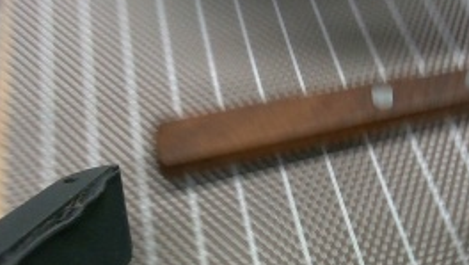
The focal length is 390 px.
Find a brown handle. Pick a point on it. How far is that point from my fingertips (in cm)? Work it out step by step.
Where the fingertips would meet: pixel (327, 192), depth ≈ 11.2 cm
Brown handle: pixel (244, 134), depth ≈ 10.6 cm
Forward = object depth - fingertip depth = 10.6 - 11.2 = -0.6 cm
Right of the fingertips ≈ -2.3 cm
Down from the fingertips ≈ -1.6 cm
Straight-line distance = √(forward² + right² + down²) = √((-0.6)² + (-2.3)² + (-1.6)²) = 2.9 cm
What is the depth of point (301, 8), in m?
0.130
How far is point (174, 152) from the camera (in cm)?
10.4
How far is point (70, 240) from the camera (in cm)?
6.7
